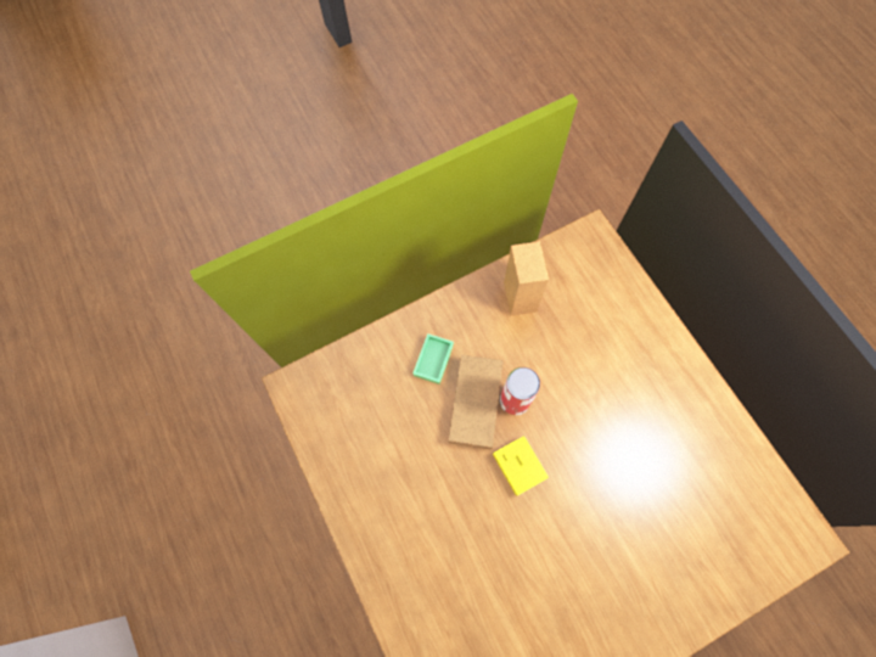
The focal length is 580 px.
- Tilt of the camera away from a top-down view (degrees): 20 degrees
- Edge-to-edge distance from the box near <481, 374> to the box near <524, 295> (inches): 3.8 inches
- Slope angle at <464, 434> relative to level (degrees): 1 degree
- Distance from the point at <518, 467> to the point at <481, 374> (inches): 6.8 inches
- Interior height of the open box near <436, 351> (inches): 0.6 inches
